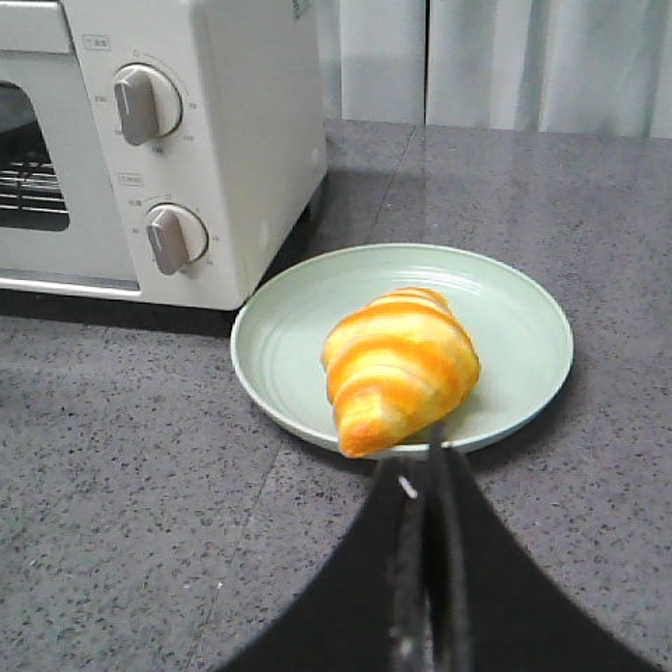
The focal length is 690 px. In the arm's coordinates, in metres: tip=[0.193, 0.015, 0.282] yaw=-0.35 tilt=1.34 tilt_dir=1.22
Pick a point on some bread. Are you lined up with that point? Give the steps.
Bread: at (401, 363)
Going straight down, the gripper lands: below the image
Error right in the image ≈ -0.011 m
Error up in the image ≈ 0.181 m
Image right, in the arm's axes = (cos(yaw), sin(yaw)) = (cos(-0.35), sin(-0.35)) = (0.939, -0.343)
Image up, in the arm's axes = (-sin(yaw), cos(yaw)) = (0.343, 0.939)
Move = error right × image right + error up × image up = -0.011 × (0.939, -0.343) + 0.181 × (0.343, 0.939) = (0.052, 0.174) m
New position = tip + move = (0.193, 0.015) + (0.052, 0.174) = (0.245, 0.189) m
Distance to move = √(0.052² + 0.174²) = 0.182 m
Lined up (within 0.02 m)? 0.182 ≥ 0.02, so no
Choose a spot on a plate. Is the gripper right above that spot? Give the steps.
Plate: at (518, 328)
Going straight down, the gripper lands: below the image
Error right in the image ≈ 0.060 m
Error up in the image ≈ 0.278 m
Image right, in the arm's axes = (cos(yaw), sin(yaw)) = (cos(-0.35), sin(-0.35)) = (0.939, -0.343)
Image up, in the arm's axes = (-sin(yaw), cos(yaw)) = (0.343, 0.939)
Move = error right × image right + error up × image up = 0.060 × (0.939, -0.343) + 0.278 × (0.343, 0.939) = (0.152, 0.240) m
New position = tip + move = (0.193, 0.015) + (0.152, 0.240) = (0.345, 0.255) m
Distance to move = √(0.152² + 0.240²) = 0.284 m
Lined up (within 0.02 m)? 0.284 ≥ 0.02, so no
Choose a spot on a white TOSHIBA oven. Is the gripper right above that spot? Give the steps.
White TOSHIBA oven: at (144, 133)
Going straight down, the gripper lands: below the image
Error right in the image ≈ -0.135 m
Error up in the image ≈ 0.255 m
Image right, in the arm's axes = (cos(yaw), sin(yaw)) = (cos(-0.35), sin(-0.35)) = (0.939, -0.343)
Image up, in the arm's axes = (-sin(yaw), cos(yaw)) = (0.343, 0.939)
Move = error right × image right + error up × image up = -0.135 × (0.939, -0.343) + 0.255 × (0.343, 0.939) = (-0.039, 0.286) m
New position = tip + move = (0.193, 0.015) + (-0.039, 0.286) = (0.154, 0.301) m
Distance to move = √((-0.039)² + 0.286²) = 0.289 m
Lined up (within 0.02 m)? 0.289 ≥ 0.02, so no
